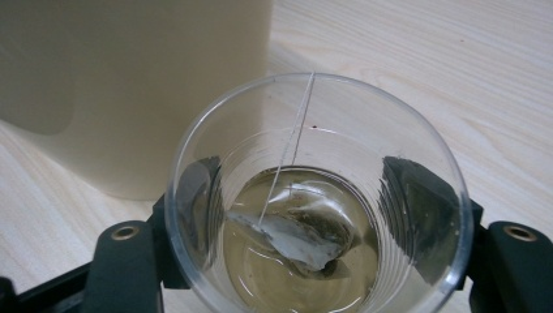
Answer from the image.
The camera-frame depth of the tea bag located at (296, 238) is 13.0 cm.
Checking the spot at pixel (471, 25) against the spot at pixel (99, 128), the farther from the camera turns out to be the spot at pixel (471, 25).
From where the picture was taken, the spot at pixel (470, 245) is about 6.8 cm away.
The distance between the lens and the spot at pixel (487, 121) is 20.3 cm.
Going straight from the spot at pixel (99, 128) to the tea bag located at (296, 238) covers 9.3 cm.
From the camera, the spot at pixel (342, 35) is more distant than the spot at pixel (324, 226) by 11.5 cm.
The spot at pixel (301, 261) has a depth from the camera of 12.4 cm.
